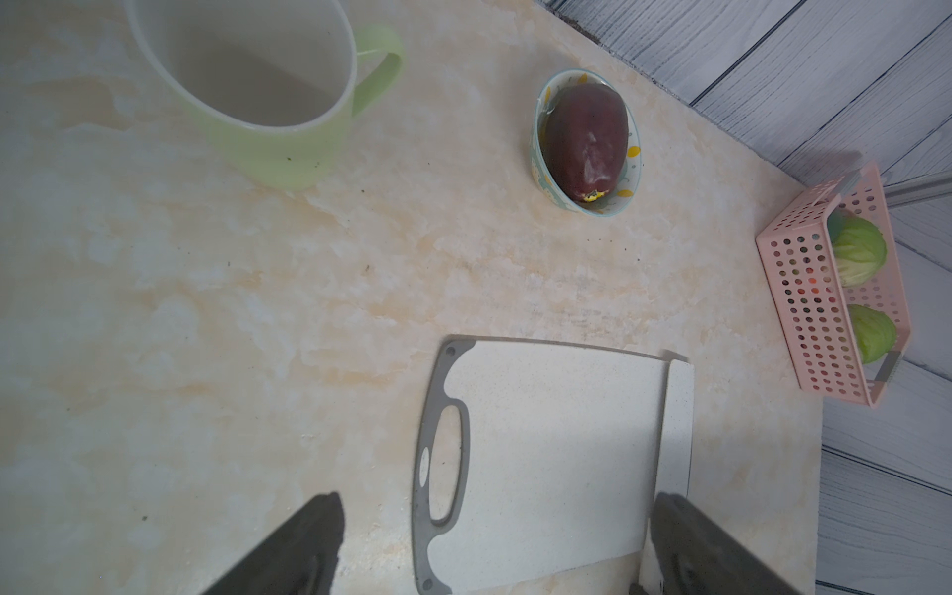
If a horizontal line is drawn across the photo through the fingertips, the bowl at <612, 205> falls above it.
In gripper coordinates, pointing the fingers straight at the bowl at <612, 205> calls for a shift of 120 mm to the right and 29 mm up.
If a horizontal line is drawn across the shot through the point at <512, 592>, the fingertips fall above it.
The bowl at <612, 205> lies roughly 284 mm from the fingertips.
